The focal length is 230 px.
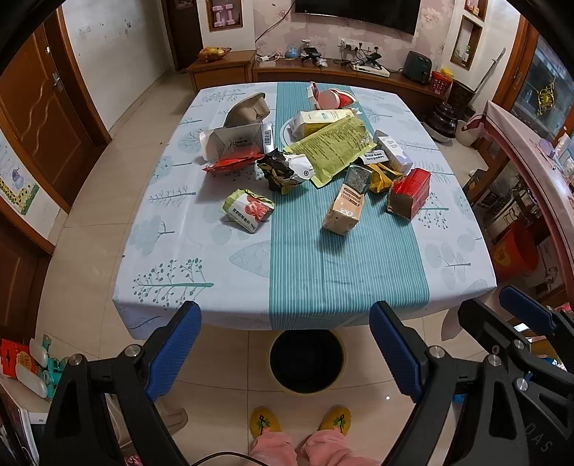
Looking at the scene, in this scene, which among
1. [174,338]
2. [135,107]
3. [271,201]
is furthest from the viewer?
[135,107]

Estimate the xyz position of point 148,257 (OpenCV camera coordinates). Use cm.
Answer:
(-20.8, 3.5, 29.8)

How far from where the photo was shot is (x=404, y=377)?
0.067 m

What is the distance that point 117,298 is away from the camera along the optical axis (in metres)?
0.264

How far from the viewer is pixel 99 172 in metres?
1.374

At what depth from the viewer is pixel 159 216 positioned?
336mm

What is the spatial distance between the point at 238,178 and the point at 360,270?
24.4 cm

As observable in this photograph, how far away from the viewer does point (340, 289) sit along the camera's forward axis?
28.0 centimetres

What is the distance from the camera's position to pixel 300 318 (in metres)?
0.277

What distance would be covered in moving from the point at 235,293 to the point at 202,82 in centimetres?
173.7

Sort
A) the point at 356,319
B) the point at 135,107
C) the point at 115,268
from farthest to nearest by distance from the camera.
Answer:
the point at 135,107 > the point at 115,268 > the point at 356,319

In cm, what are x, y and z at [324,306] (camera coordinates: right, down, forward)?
(4.6, 9.1, 27.0)

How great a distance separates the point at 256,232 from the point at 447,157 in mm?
1934

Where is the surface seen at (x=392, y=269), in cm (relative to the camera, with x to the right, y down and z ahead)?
(14.8, 5.0, 29.5)

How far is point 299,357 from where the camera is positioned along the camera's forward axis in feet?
2.442

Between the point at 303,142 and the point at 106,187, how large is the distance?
5.311 feet

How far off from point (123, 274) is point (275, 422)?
0.760 metres

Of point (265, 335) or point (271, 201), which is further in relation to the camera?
point (265, 335)

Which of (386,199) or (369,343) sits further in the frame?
(369,343)

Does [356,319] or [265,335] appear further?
[265,335]

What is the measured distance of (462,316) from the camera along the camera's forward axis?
0.310ft

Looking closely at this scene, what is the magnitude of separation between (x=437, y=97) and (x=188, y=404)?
275.9 centimetres

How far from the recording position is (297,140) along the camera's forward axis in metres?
0.432
